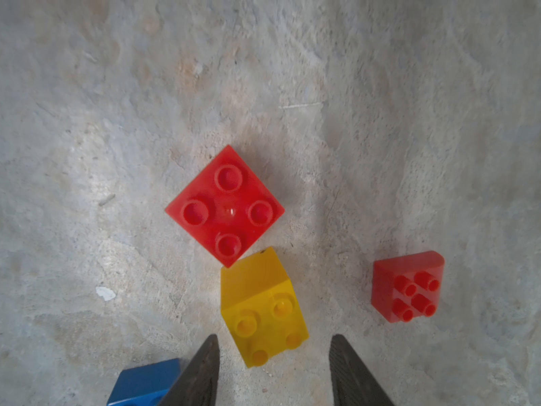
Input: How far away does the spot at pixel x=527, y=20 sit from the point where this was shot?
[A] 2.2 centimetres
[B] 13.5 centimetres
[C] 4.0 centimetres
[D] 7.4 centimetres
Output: B
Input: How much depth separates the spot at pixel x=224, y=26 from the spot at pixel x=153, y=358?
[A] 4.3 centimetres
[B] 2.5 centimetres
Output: B
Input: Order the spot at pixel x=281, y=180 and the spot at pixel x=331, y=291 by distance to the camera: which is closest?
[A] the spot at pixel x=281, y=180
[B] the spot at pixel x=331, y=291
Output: A
